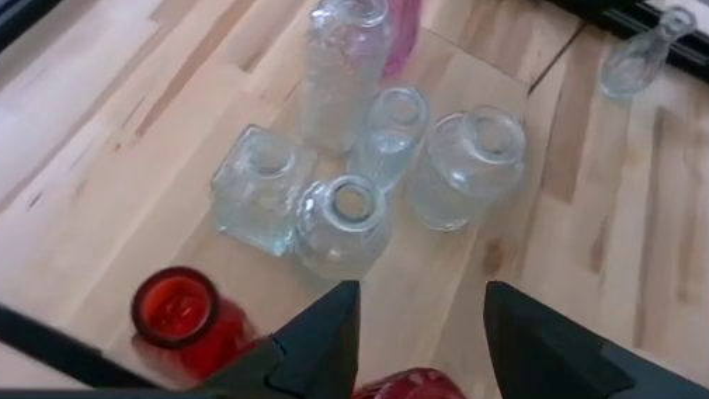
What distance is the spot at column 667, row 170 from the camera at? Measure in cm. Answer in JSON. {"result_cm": 52.0}
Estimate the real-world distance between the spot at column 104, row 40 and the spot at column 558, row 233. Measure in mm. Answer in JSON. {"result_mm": 477}
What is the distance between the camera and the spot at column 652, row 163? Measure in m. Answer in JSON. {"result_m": 0.520}
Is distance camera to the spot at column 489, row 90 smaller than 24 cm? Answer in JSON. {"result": false}
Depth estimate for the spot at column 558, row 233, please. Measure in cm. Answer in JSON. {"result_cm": 44.8}
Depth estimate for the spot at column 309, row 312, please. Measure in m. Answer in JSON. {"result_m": 0.085}
